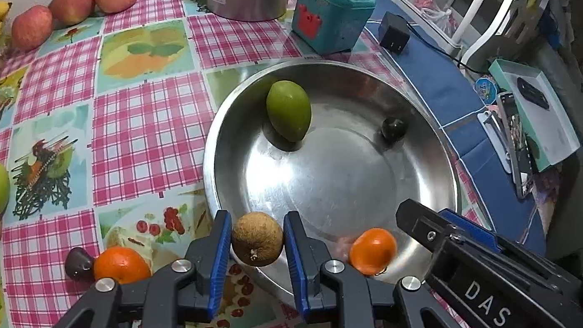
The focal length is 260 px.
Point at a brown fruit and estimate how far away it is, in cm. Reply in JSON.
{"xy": [255, 234], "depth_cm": 11.1}
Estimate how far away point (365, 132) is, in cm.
24.4
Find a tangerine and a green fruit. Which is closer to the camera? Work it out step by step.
Tangerine: at (121, 264), depth ~ 13.4 cm
Green fruit: at (288, 104), depth ~ 20.8 cm
Comparison: 13.4 < 20.8
Closer to the camera: tangerine
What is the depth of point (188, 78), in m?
0.255
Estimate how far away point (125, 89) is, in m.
0.240
